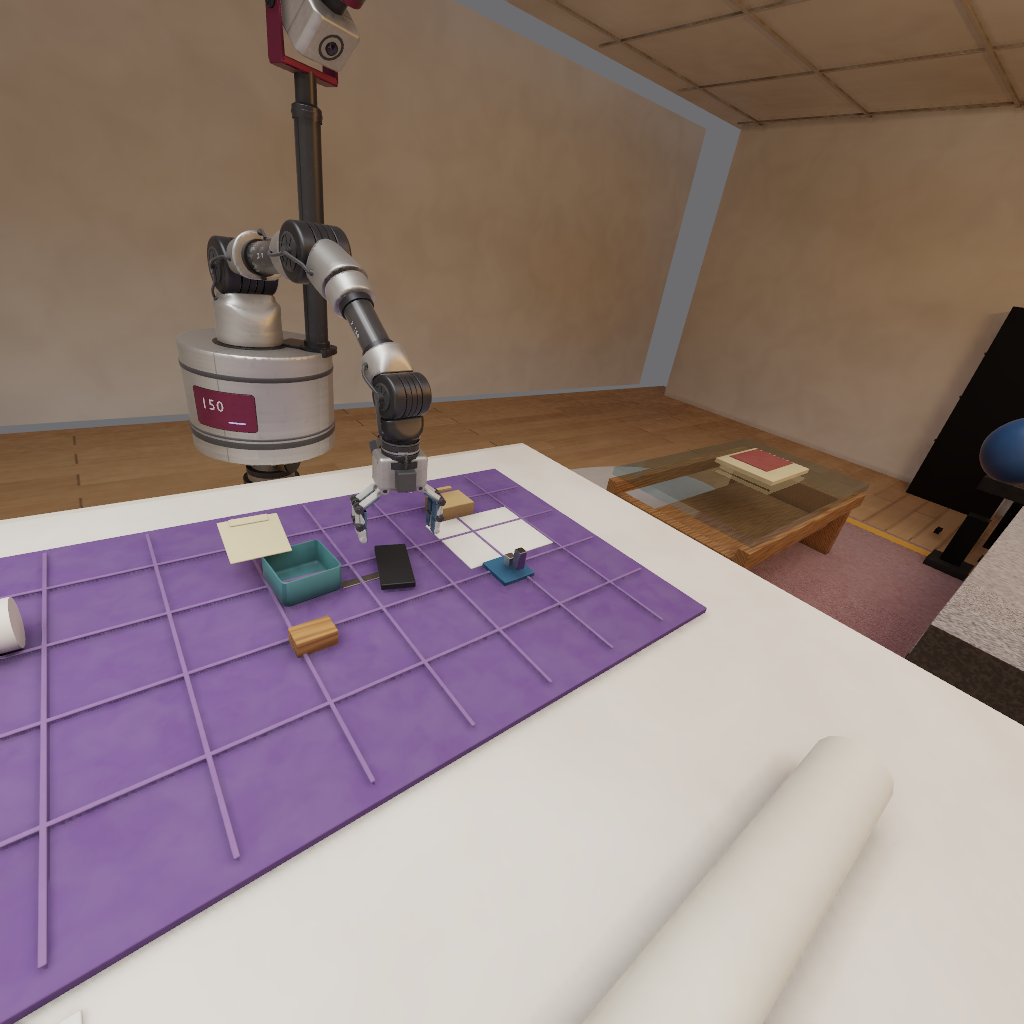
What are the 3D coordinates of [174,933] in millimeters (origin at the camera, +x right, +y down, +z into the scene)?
(-298, 372, 432)

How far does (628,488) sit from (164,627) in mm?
2038

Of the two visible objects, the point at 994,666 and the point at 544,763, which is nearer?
the point at 544,763

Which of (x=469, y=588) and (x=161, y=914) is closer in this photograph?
(x=161, y=914)

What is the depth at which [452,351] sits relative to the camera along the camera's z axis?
4.462 m

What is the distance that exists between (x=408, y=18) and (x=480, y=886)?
4492 millimetres

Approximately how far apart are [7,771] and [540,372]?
16.785 ft

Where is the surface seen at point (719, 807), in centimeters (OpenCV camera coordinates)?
(25.8, 36.7, 60.8)

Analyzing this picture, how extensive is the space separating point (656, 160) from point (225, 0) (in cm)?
385.4

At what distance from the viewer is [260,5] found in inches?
107.11

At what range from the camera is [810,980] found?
467 millimetres

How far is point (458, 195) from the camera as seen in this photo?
386.4cm

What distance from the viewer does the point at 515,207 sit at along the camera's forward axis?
4210 millimetres

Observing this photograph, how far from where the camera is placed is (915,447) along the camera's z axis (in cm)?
423.2

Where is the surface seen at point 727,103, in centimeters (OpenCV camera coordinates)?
(187.0, -354.5, 425.1)

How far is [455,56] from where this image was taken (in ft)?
11.219

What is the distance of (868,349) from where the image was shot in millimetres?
4352

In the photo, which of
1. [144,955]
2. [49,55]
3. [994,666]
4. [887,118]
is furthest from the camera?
[887,118]

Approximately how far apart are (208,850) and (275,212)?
3.747m

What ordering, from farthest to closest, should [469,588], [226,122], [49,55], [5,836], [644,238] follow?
[644,238] > [226,122] > [49,55] > [469,588] > [5,836]

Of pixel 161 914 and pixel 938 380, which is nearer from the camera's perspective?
pixel 161 914

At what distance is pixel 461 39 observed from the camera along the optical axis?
339.6cm

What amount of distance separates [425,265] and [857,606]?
12.337 feet
